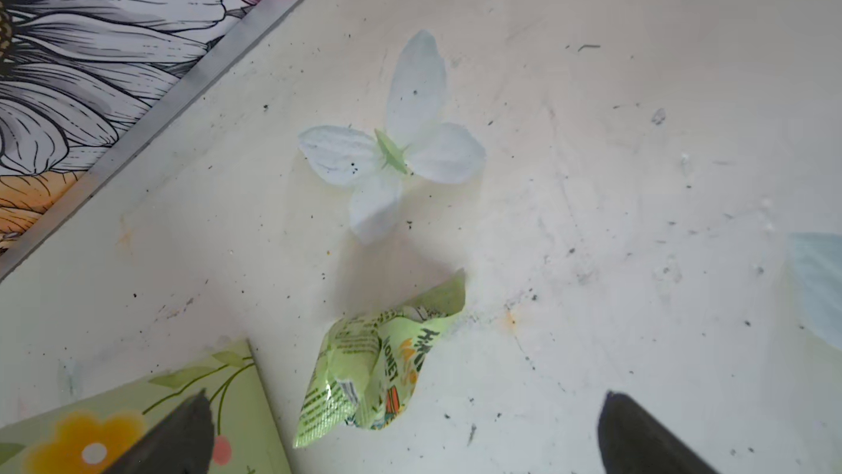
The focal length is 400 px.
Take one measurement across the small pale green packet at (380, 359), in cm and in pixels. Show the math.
Real span ≈ 4.7 cm
Endpoints: (329, 330), (416, 380)
Span in the image = √((416 − 329)² + (380 − 330)²) = 100 px
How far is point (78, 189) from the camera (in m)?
0.385
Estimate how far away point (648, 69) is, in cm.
17.2
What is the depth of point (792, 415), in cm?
14.8
